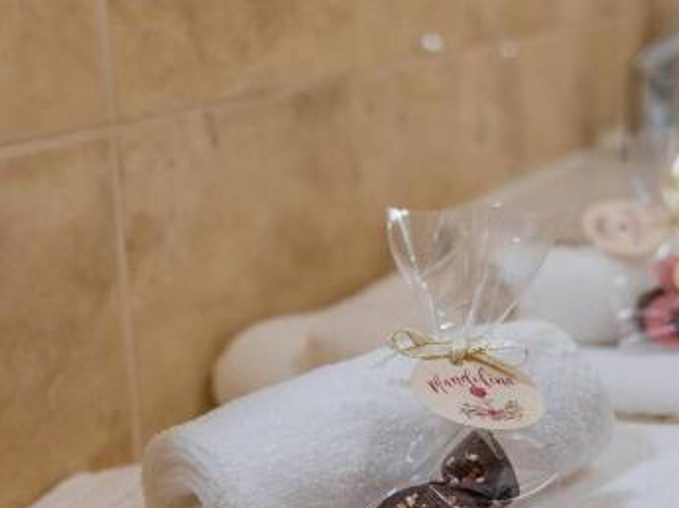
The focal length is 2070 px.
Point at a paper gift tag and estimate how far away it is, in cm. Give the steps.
Position in the image: (477, 394)
Opposite edges: (410, 379), (542, 410)
Size in pixels = sqrt((542 - 410)^2 + (410 - 379)^2) = 136 px
True size: about 5.2 cm
Distance from the camera = focal length * true size / size in pixels = 2070 * 5.2 / 136 = 79.1 cm
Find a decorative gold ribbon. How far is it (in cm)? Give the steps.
Position in the image: (455, 349)
Opposite edges: (390, 339), (524, 361)
Size in pixels = sqrt((524 - 390)^2 + (361 - 339)^2) = 136 px
True size: about 5.3 cm
Distance from the camera = focal length * true size / size in pixels = 2070 * 5.3 / 136 = 80.7 cm
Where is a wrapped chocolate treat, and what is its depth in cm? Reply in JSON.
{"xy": [477, 430], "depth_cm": 79.2}
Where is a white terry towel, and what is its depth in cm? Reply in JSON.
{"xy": [329, 459], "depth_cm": 78.1}
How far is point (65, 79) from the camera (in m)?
0.888
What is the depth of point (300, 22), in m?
1.075
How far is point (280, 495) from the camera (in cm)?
76.9
